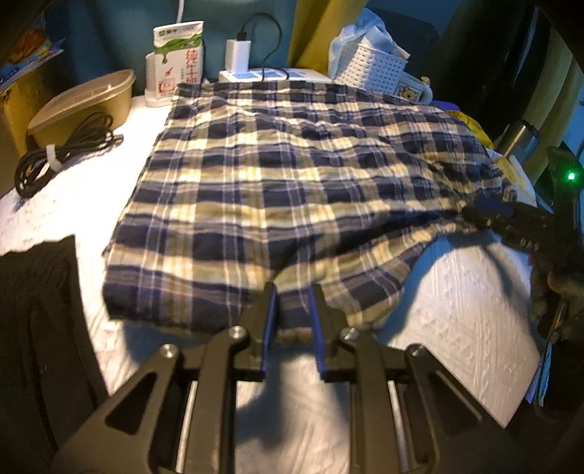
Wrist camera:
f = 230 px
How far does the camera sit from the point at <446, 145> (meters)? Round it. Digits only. 0.22
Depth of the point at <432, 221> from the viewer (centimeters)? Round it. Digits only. 18
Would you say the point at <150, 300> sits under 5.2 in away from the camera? Yes.
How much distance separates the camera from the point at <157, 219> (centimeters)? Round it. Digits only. 12
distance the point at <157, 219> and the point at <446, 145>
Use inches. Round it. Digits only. 12
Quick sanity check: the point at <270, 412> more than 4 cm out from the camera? Yes.
